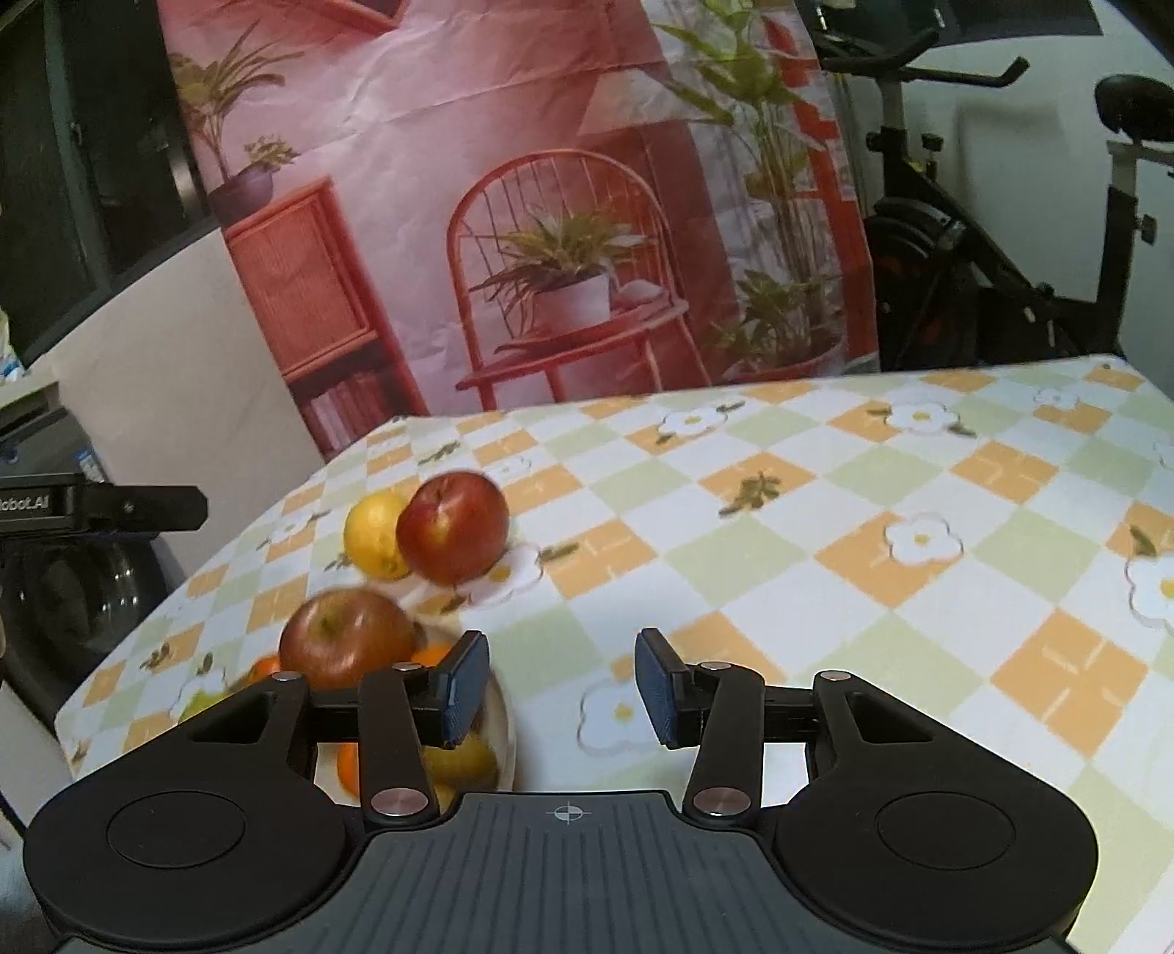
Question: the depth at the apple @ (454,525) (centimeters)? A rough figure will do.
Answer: 29 cm

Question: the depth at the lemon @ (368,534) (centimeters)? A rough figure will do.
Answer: 33 cm

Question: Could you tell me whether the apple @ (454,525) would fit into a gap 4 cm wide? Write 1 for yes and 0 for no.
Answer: 0

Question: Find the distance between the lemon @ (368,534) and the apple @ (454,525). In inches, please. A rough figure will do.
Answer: 3 in

